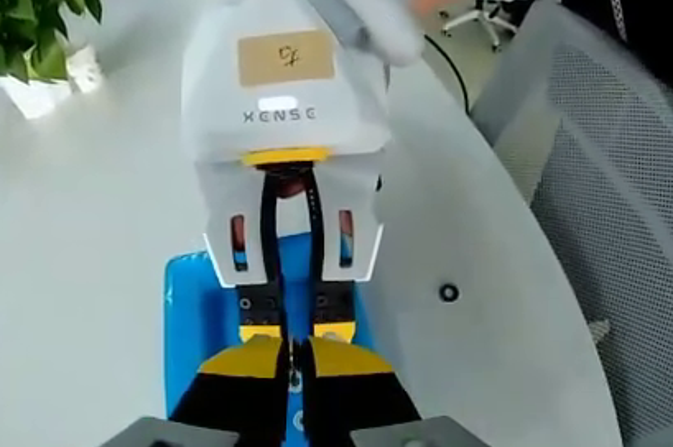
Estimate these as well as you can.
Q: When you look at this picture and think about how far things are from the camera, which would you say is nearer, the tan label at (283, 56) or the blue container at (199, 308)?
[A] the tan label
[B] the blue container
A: A
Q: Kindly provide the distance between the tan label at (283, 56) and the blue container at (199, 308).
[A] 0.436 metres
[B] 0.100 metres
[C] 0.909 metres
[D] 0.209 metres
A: D
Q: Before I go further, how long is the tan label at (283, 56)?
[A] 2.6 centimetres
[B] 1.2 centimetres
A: A
